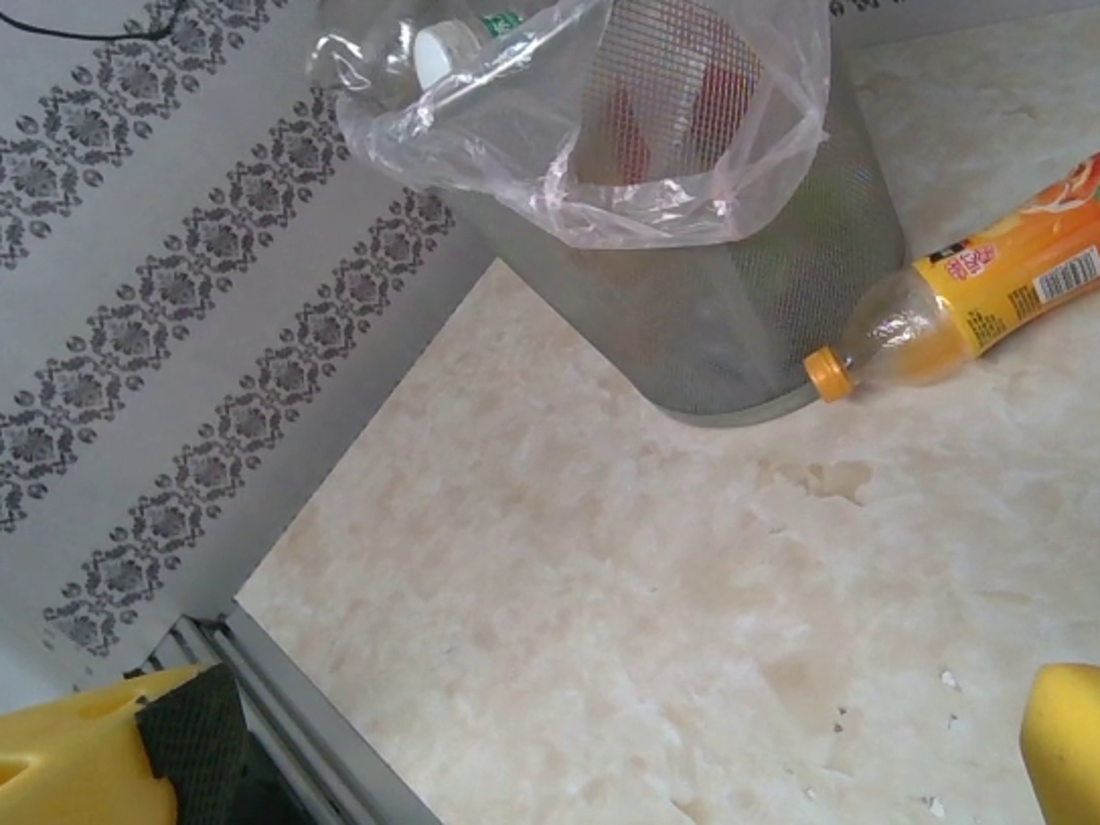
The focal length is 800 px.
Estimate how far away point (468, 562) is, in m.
0.589
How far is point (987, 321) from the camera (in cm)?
41.7
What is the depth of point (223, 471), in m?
0.783
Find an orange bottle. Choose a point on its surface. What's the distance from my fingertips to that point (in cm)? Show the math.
Where the fingertips would meet: pixel (633, 705), depth ≈ 9.3 cm
Orange bottle: pixel (1013, 274), depth ≈ 40.9 cm
Forward = object depth - fingertip depth = 40.9 - 9.3 = 31.6 cm
Right of the fingertips ≈ 19.9 cm
Down from the fingertips ≈ -10.2 cm
Straight-line distance = √(forward² + right² + down²) = √(31.6² + 19.9² + (-10.2)²) = 38.7 cm
